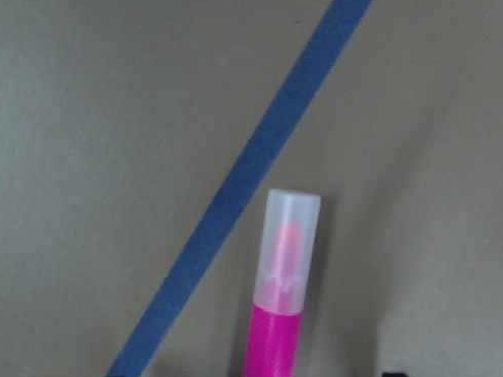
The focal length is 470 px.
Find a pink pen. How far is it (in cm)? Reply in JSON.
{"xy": [292, 212], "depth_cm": 14.0}
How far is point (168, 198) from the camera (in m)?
0.149
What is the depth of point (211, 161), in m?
0.147
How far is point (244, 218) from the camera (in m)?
0.149
